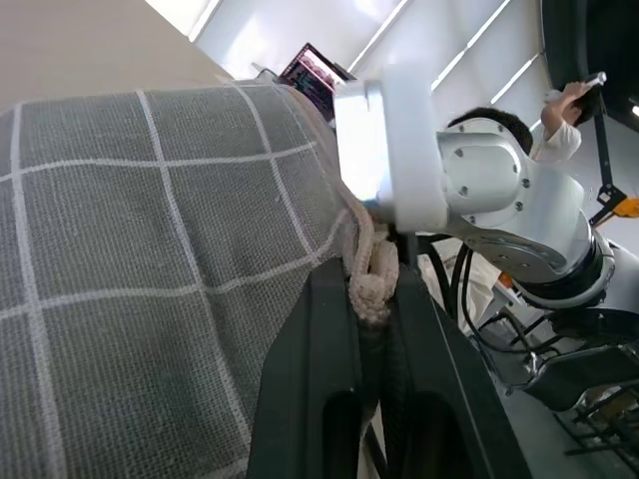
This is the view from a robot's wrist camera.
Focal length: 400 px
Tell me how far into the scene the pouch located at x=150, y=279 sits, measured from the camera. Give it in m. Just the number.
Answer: 0.098
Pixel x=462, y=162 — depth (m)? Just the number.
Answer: 0.178
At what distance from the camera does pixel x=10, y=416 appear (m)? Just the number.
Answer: 0.075
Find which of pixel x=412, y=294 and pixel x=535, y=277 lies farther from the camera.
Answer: pixel x=535, y=277
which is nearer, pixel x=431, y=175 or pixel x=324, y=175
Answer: pixel x=431, y=175
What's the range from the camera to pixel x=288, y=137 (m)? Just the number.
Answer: 0.148
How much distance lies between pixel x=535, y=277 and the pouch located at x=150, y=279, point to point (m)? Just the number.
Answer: 0.226
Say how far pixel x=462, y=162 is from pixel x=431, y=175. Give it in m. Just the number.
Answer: 0.094
